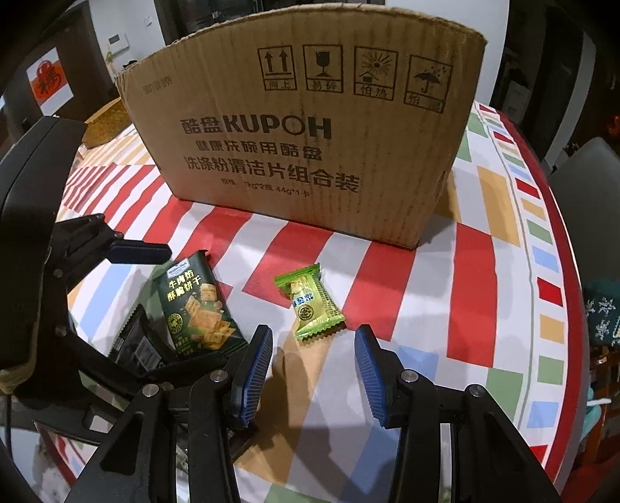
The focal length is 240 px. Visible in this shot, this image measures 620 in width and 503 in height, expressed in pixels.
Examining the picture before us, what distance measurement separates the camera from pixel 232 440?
0.10 m

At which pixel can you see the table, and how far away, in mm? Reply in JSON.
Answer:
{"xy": [426, 294], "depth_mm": 151}

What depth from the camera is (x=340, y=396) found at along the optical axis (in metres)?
0.12

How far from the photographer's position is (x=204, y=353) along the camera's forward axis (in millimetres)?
132

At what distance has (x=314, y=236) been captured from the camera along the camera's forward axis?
0.18 meters

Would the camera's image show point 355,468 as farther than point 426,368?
No

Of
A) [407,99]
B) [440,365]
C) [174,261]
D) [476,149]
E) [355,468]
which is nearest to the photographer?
[407,99]

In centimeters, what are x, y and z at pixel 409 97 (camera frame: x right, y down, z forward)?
(3.9, -6.9, 7.4)

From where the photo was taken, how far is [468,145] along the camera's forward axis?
9.55 inches

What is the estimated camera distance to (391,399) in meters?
0.07

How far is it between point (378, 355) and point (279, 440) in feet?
0.27

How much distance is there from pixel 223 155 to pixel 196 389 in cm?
13.9

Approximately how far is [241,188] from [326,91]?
104 mm

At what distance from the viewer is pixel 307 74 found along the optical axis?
78mm

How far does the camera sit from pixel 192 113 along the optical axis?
0.11m

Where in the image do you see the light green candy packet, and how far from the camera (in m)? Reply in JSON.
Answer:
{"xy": [310, 304], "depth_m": 0.140}

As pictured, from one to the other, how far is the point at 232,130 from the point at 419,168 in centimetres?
10.6

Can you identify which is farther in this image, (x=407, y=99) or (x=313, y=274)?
(x=313, y=274)

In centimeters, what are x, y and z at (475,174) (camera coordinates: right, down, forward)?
(18.4, -10.5, 21.2)
